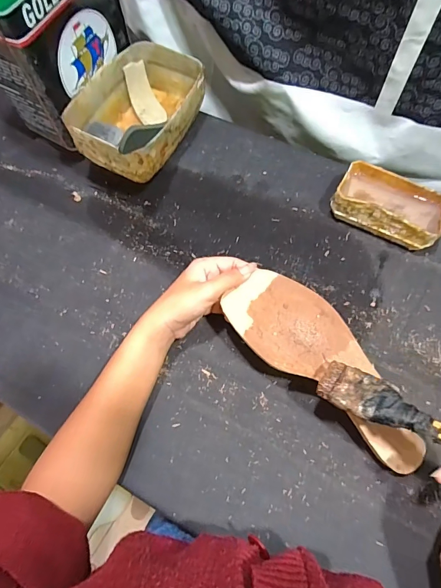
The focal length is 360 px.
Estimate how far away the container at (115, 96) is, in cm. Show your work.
Edges: (174, 51), (96, 164)
Real size ≈ 18.1 cm
Apparent size = √((174 − 96)² + (164 − 51)²) = 137 px
Distance = focal length × real size ÷ apparent size = 360 × 18.1 ÷ 137 = 47.6 cm
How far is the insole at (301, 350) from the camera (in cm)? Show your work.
Edges: (224, 294), (421, 463)
Real size ≈ 24.9 cm
Apparent size = √((421 − 224)² + (463 − 294)²) = 260 px
Distance = focal length × real size ÷ apparent size = 360 × 24.9 ÷ 260 = 34.5 cm
